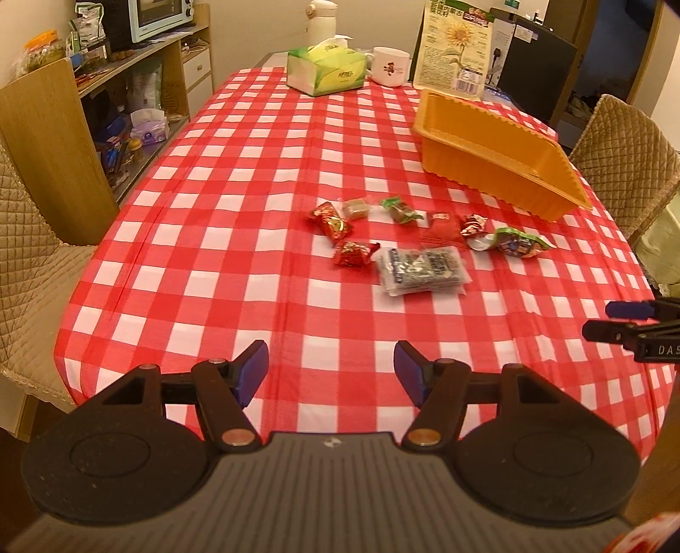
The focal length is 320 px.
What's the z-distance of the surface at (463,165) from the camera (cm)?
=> It's about 36.6 centimetres away.
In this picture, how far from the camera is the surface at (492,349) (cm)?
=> I'd estimate 25.1 centimetres.
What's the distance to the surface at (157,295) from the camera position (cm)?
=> 25.4 centimetres or so.
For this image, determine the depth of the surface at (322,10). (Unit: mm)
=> About 523 millimetres from the camera.
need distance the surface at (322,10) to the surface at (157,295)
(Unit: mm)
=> About 661 millimetres, straight-line.
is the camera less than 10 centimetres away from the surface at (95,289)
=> no
